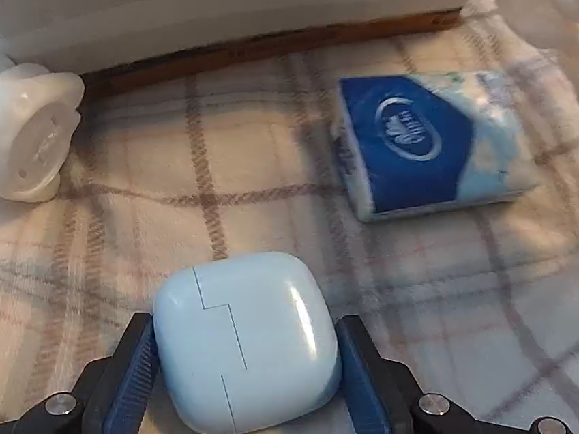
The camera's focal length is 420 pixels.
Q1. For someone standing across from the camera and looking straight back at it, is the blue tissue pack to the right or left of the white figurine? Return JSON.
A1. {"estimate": "left"}

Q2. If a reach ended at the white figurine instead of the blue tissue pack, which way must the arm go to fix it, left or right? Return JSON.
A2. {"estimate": "right"}

